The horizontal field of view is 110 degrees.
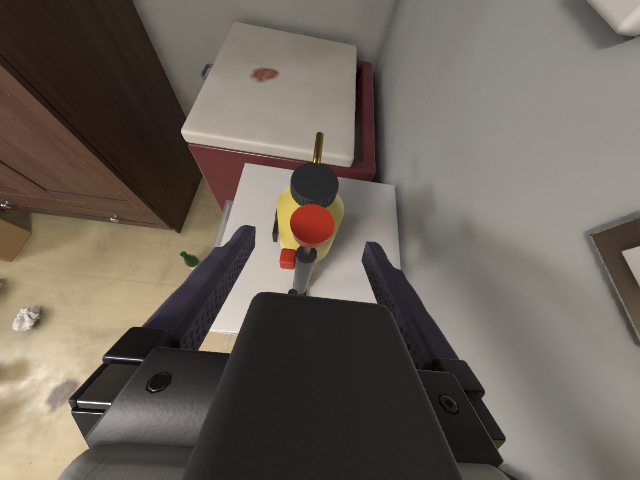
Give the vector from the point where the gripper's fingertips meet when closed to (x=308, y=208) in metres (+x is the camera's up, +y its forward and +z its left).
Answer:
(0.032, 0.038, 0.003)

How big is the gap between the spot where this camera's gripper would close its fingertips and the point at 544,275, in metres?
0.222

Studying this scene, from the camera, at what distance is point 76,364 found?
3.453ft

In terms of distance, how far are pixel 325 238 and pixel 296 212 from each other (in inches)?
1.41

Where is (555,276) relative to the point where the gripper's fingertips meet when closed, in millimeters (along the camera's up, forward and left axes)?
(-30, 32, -217)

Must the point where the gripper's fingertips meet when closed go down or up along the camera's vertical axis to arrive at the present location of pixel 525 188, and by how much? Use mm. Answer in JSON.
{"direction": "up", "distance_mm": 57}

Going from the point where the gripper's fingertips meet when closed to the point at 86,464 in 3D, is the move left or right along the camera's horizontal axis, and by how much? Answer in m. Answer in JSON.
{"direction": "left", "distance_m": 0.030}

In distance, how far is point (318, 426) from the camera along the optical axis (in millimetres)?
28

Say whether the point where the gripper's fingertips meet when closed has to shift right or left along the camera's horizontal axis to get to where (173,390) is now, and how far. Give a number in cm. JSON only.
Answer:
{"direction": "left", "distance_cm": 2.4}

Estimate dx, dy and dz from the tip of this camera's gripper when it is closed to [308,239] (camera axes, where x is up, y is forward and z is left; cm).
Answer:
(0.3, 2.5, 0.3)

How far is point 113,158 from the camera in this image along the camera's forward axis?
0.849 metres

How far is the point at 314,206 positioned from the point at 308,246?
0.124 ft

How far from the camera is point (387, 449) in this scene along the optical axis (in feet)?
0.087

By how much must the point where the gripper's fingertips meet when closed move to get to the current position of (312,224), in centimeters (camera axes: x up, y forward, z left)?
(1.7, 3.1, 0.0)

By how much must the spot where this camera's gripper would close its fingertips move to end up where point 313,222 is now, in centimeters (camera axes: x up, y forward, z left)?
(1.8, 3.2, -0.1)

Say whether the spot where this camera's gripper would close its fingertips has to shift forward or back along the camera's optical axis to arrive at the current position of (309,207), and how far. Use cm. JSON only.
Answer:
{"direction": "forward", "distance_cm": 3.8}

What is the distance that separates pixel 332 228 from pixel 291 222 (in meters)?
0.037

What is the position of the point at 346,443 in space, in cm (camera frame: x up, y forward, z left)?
(-2.4, 2.6, -0.3)

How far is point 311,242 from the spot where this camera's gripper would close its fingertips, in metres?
0.024

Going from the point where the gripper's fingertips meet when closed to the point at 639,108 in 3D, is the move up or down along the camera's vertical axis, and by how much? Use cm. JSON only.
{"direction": "up", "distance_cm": 9.7}
